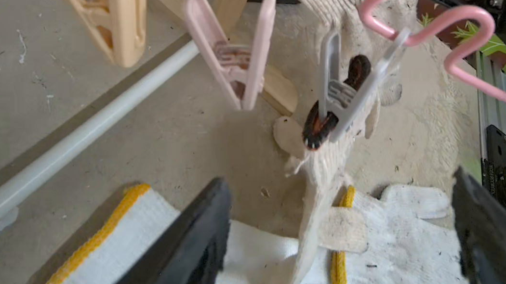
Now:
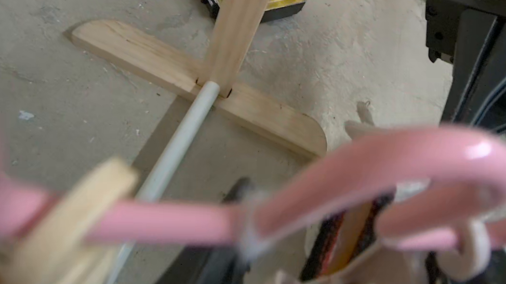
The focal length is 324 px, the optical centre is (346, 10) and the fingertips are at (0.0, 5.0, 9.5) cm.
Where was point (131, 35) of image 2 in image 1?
out of view
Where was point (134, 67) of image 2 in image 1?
[158, 1]
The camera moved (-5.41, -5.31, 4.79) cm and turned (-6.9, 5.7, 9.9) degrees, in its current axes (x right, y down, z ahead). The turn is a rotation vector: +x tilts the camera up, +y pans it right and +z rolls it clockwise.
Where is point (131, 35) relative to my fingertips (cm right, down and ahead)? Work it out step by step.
In image 1: out of view, so can't triangulate
Depth ~ 27.3 cm
Right of the camera = (x - centre x) * depth / focal length = (131 - 346) * 27.3 / 324 = -18.1 cm
Down from the camera = (y - centre y) * depth / focal length = (35 - 10) * 27.3 / 324 = 2.1 cm
From the fingertips = (right, down, depth) - fingertips = (-18.1, 2.1, 27.3) - (0.0, 5.0, 9.5) = (-18.1, -2.9, 17.8) cm
Would closing now pinch that exact spot? no
